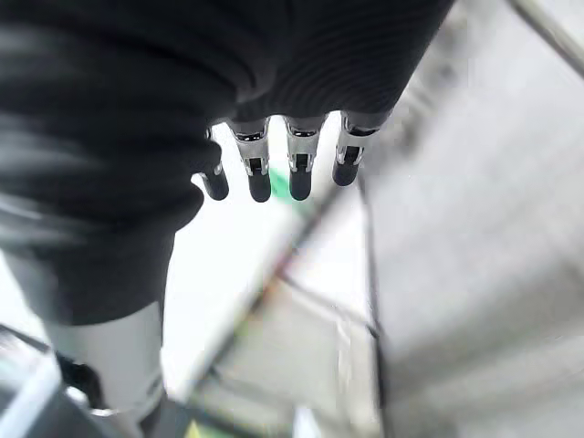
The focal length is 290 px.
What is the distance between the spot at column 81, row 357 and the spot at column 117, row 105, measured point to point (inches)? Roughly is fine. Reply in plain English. 2 inches or so.
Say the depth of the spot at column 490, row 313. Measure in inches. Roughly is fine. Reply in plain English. Looks like 34 inches.
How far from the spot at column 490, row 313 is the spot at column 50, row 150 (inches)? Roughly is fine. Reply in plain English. About 42 inches.
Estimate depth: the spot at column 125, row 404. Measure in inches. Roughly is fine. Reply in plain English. Depth: 3 inches.
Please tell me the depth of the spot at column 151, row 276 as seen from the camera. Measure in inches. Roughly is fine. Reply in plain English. Roughly 2 inches.
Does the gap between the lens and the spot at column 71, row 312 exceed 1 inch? Yes.
